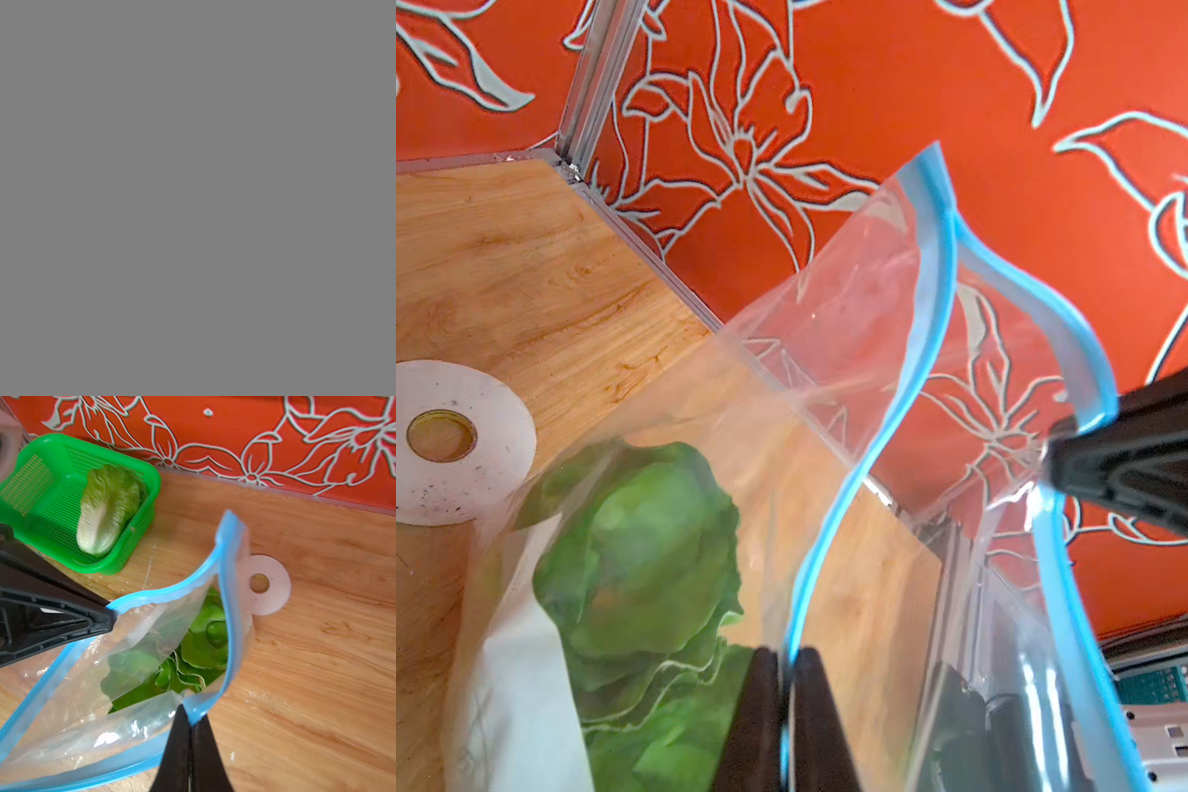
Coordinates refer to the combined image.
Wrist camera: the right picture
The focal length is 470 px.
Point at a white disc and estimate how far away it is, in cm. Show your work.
Position in the image: (430, 443)
Edge pixels: (420, 524), (440, 361)
Apparent size = √((440 - 420)² + (524 - 361)²) = 164 px
Physical size ≈ 12.2 cm
Distance = focal length · physical size / apparent size = 470 · 12.2 / 164 = 35.0 cm
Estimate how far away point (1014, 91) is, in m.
0.451
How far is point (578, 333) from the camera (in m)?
0.472
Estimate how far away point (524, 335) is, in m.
0.435
